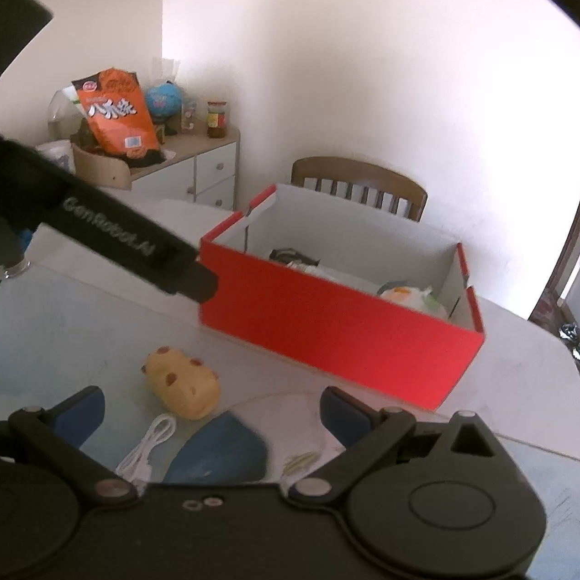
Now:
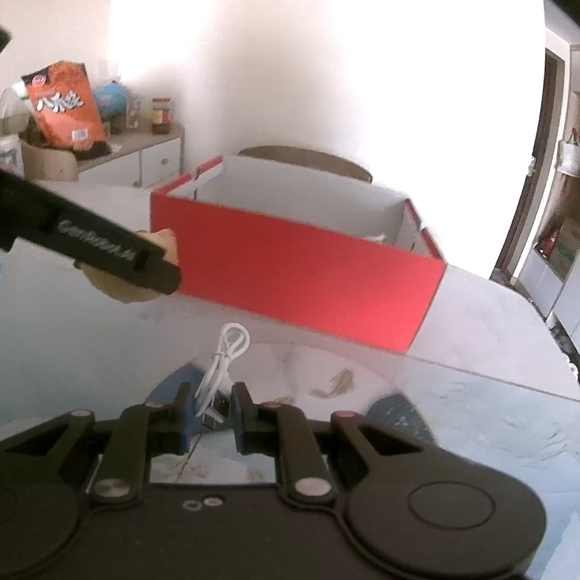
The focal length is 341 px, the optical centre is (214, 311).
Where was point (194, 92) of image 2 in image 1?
[251, 94]
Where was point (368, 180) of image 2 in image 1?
[421, 202]
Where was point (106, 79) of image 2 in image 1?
[160, 79]
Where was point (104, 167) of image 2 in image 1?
[158, 175]
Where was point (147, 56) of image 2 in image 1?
[202, 57]
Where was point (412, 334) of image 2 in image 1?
[443, 396]
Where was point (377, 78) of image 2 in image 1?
[435, 91]
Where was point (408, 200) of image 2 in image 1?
[459, 245]
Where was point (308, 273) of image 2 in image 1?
[349, 333]
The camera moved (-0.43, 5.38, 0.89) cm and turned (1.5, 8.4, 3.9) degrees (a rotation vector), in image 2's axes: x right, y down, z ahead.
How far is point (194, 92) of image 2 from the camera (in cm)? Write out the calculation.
In image 1: (251, 94)
Lens distortion: too large to triangulate
Depth by eye ≈ 103.6 cm
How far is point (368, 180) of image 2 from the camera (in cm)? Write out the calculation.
In image 1: (421, 202)
Lens distortion: too large to triangulate
Depth by eye ≈ 95.5 cm
